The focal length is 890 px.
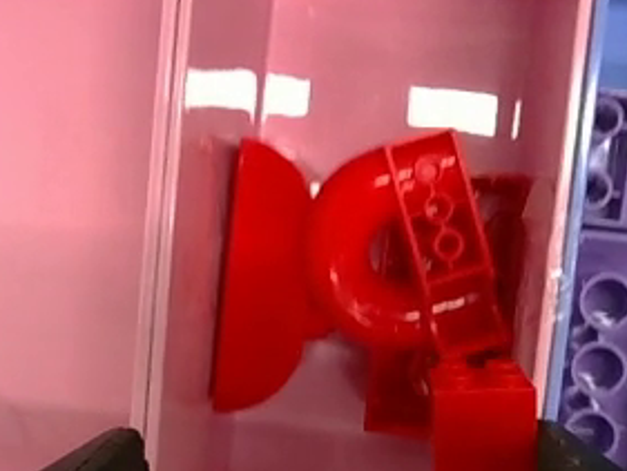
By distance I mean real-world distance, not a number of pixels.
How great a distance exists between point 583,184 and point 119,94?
130 millimetres

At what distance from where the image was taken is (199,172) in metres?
0.180

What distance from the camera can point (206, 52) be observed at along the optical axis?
178 millimetres

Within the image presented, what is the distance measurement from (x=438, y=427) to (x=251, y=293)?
0.071 meters

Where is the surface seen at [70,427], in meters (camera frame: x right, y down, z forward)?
(-0.066, 0.052, 0.239)

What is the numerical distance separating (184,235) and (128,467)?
1.93 inches

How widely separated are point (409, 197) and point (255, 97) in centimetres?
5.7

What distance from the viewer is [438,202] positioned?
0.187 meters

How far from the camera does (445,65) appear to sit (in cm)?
22.7

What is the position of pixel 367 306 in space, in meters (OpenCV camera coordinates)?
(0.012, 0.016, 0.192)

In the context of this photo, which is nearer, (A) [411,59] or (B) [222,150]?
(B) [222,150]

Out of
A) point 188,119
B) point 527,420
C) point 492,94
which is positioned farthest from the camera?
point 492,94

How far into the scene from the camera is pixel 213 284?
0.200 meters

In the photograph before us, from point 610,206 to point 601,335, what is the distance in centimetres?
3.0

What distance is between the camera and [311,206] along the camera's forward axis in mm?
201

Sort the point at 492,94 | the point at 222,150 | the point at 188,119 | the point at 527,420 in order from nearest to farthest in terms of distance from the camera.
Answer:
the point at 527,420, the point at 188,119, the point at 222,150, the point at 492,94

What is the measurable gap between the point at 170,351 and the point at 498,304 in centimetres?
6.9

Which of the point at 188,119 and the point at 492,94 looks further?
the point at 492,94

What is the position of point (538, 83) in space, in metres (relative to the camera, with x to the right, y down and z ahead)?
(0.050, -0.033, 0.198)

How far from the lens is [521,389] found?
139 mm

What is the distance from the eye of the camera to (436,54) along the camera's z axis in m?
0.227

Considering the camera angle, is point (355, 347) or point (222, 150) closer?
point (222, 150)

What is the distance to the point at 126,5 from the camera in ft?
0.779
